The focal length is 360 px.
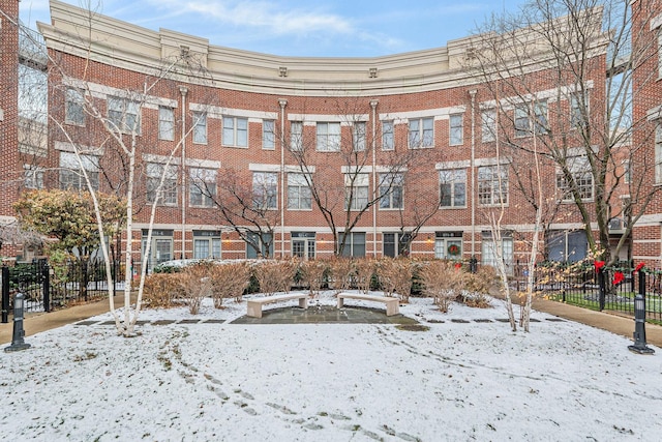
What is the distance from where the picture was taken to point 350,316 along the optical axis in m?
9.39

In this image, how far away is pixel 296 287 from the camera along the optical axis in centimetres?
1405

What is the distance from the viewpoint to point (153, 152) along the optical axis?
18.7 m

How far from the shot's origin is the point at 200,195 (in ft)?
71.5

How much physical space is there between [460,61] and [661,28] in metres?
11.1

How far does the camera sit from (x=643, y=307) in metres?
6.25

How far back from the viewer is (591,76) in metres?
18.2

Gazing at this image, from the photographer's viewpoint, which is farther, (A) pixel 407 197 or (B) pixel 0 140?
(A) pixel 407 197

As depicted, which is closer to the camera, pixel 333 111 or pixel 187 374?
pixel 187 374

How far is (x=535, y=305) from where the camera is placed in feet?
36.0

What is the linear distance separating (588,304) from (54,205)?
16270mm

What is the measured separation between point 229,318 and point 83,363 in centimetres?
374

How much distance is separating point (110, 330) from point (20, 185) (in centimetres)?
877

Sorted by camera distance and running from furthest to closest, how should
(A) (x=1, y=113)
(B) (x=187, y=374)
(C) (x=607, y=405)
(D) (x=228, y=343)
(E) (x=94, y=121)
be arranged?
1. (E) (x=94, y=121)
2. (A) (x=1, y=113)
3. (D) (x=228, y=343)
4. (B) (x=187, y=374)
5. (C) (x=607, y=405)

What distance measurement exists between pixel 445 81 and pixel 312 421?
73.1 ft

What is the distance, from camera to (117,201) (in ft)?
41.0

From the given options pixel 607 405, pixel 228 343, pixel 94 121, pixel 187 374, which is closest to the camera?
pixel 607 405

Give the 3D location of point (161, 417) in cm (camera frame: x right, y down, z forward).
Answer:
(-187, 217, 401)

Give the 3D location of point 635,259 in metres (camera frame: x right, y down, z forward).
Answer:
(12.33, 1.55, 14.69)

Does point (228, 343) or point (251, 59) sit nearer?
point (228, 343)

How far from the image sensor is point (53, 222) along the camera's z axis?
10836 mm

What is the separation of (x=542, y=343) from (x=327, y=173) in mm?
17367

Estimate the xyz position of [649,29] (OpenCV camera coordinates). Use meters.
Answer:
(11.84, -7.12, 13.51)
